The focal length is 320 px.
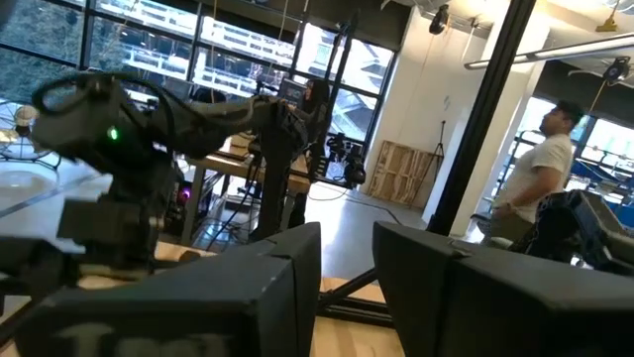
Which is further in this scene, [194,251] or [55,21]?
[55,21]

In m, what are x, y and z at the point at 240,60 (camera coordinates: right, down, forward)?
(-1.114, -1.703, 4.525)

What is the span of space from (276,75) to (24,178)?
10.049 feet

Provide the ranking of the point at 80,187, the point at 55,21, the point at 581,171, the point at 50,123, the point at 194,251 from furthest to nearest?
the point at 581,171 > the point at 55,21 > the point at 80,187 > the point at 194,251 > the point at 50,123

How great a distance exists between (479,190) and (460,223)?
1.954ft

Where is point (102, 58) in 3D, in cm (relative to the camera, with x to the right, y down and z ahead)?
(-295.3, -168.3, 433.1)

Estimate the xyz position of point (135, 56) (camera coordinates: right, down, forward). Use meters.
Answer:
(-2.529, -1.726, 4.377)

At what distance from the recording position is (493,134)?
4395 mm

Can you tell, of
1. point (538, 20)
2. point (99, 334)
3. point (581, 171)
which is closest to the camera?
point (99, 334)

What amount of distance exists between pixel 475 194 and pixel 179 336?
15.115 feet

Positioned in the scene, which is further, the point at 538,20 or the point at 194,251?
the point at 538,20

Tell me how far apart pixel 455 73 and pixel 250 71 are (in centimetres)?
298.7

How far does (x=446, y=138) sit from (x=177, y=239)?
13.298 ft

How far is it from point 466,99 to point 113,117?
5.233 metres

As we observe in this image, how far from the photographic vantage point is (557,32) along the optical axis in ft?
11.893

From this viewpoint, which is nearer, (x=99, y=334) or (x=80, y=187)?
(x=99, y=334)

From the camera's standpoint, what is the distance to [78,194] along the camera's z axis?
277.9 centimetres

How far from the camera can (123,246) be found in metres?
0.269

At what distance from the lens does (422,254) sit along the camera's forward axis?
0.073 m

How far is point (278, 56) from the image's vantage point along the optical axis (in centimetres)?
453.4

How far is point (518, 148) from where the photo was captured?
4705mm

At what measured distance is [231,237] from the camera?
2.471 m

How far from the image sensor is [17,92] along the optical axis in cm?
410.9
